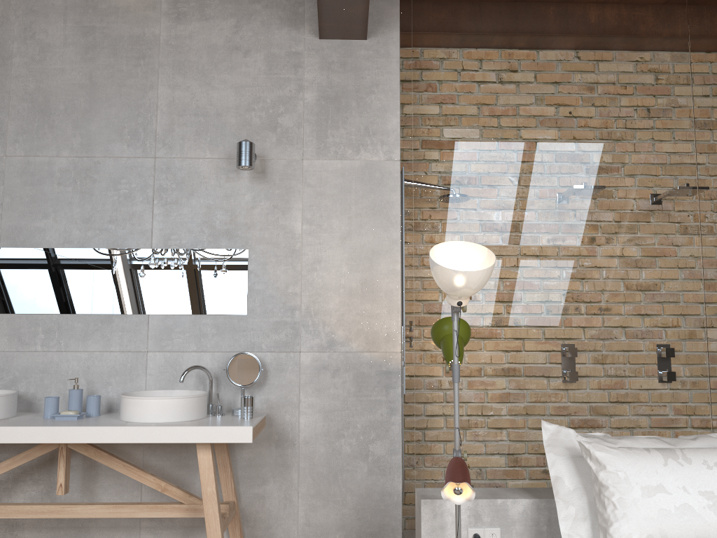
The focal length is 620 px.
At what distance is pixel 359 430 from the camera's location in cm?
351

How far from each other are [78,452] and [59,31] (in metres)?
2.47

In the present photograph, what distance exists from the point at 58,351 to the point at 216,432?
1.22 meters

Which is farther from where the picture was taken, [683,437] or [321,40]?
[321,40]

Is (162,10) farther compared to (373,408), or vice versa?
(162,10)

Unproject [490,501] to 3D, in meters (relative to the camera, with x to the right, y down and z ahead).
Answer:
(0.57, 1.00, 2.67)

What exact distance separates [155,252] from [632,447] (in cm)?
265

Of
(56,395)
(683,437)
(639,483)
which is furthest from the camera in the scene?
(56,395)

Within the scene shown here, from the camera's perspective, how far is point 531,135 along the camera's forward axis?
10.1 feet

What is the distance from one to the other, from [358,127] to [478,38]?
2.93ft

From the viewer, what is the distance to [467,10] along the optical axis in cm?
313

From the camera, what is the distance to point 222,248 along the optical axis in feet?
11.8

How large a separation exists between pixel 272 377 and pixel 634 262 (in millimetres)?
2004

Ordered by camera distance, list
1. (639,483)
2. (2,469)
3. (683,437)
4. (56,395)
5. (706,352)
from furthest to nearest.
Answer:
1. (56,395)
2. (2,469)
3. (706,352)
4. (683,437)
5. (639,483)

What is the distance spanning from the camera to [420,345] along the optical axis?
9.65 ft

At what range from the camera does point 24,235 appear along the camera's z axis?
3576mm

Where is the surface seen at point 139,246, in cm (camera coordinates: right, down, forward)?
(-126, -13, 359)

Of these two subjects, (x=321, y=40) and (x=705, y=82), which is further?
(x=321, y=40)

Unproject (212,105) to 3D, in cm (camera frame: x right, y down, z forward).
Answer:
(-87, -97, 369)

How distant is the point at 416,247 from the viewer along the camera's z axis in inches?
118

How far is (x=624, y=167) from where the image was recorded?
3.06 metres

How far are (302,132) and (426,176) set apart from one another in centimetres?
100

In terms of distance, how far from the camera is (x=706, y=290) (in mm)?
3008
